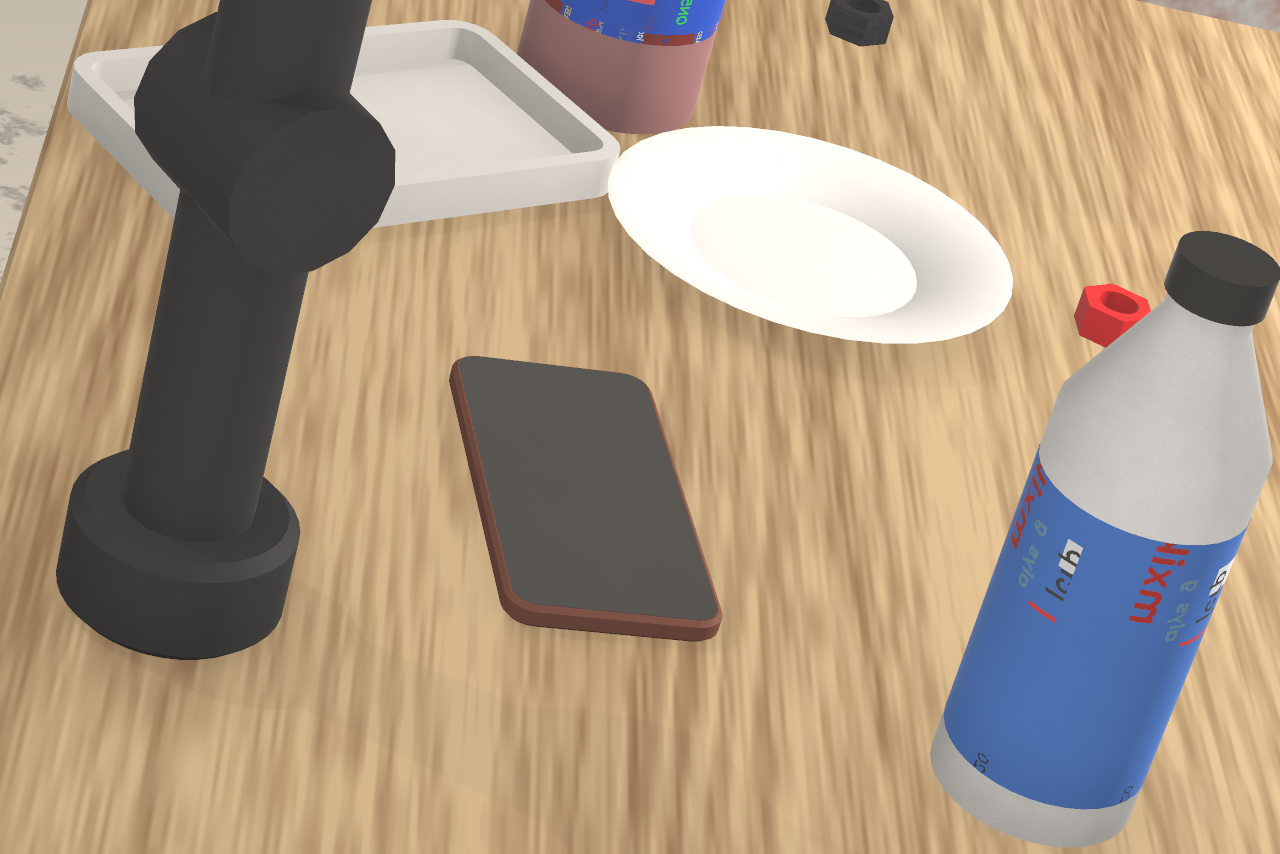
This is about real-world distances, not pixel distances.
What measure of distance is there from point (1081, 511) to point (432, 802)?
0.665 ft

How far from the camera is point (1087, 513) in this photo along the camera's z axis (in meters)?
0.966

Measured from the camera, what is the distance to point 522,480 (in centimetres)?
110.5

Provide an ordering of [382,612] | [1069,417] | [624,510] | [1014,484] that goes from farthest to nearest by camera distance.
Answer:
[1014,484], [624,510], [382,612], [1069,417]

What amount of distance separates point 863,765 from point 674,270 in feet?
0.874

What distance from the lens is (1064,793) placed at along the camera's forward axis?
1.010 meters

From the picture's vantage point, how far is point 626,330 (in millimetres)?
1222

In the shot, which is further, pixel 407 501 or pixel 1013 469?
pixel 1013 469

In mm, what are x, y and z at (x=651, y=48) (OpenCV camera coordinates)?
(5, -149, 1337)

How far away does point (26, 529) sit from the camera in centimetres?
103.0

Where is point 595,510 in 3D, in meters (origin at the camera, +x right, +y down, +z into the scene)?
(-0.014, 0.027, 1.101)

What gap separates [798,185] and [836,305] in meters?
0.087

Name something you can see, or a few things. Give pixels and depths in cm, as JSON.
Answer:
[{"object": "bottle", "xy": [1115, 560], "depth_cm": 96.8}]

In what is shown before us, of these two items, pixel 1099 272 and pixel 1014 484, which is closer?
pixel 1014 484

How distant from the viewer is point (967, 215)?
1.335m

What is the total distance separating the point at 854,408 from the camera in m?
1.215

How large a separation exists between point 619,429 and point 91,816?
0.284 m

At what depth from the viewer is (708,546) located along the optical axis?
111.4 cm
